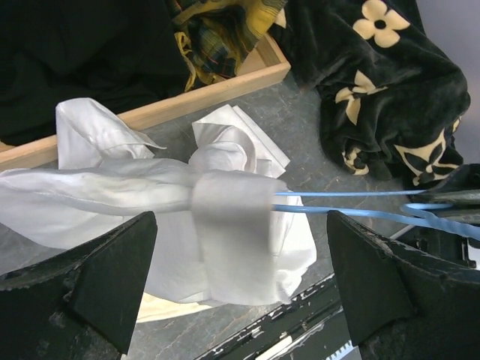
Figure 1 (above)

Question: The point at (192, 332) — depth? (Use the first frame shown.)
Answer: The camera is 46.0 centimeters from the point at (192, 332).

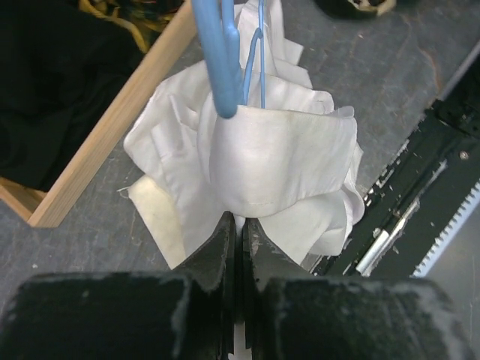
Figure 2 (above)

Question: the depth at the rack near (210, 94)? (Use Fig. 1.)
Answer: That's 54.7 centimeters.

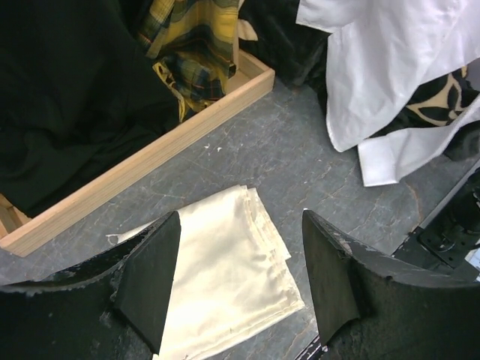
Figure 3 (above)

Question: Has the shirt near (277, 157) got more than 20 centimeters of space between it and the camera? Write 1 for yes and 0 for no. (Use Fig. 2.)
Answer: 0

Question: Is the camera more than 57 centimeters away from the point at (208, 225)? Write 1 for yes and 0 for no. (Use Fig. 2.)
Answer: 0

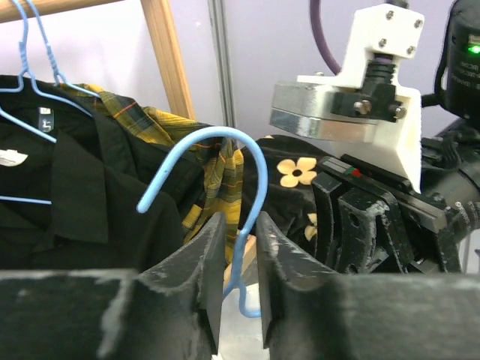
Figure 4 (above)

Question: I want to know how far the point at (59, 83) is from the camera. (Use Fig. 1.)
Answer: I'd estimate 42.6 centimeters.

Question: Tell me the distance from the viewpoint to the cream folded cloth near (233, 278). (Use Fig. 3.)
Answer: Roughly 44.5 centimeters.

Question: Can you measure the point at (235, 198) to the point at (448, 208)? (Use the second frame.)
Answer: Around 41.6 centimeters.

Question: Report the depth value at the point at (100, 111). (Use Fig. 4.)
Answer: Its depth is about 37.7 centimeters.

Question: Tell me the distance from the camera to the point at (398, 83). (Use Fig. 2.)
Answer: Depth: 45.3 centimeters.

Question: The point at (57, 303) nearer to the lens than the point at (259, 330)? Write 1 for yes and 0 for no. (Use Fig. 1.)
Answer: 1

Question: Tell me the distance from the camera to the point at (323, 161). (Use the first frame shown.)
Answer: The point at (323, 161) sits about 61.8 centimeters away.

